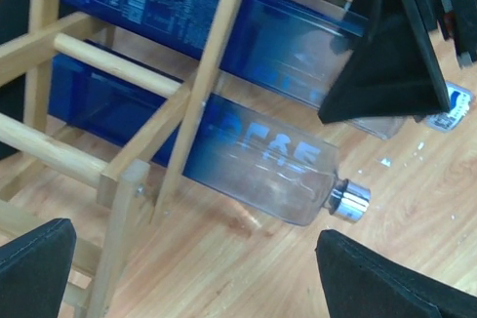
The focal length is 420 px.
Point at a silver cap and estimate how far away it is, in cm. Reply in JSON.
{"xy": [353, 196], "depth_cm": 34.5}
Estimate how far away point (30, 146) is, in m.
0.205
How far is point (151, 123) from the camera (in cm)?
23.7
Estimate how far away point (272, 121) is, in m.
0.366
